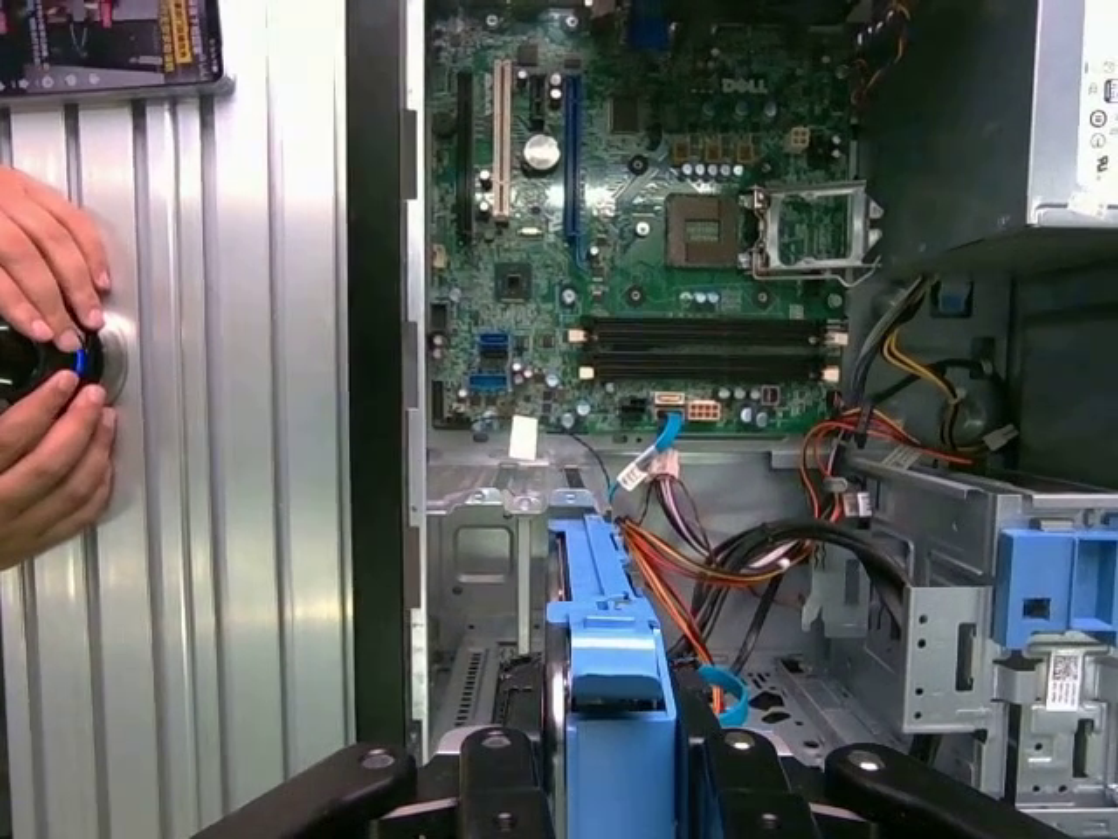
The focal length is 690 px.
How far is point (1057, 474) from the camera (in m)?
0.37
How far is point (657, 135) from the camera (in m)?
0.40
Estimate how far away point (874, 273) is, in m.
0.40
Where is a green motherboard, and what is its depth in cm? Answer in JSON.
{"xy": [600, 305], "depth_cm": 40.9}
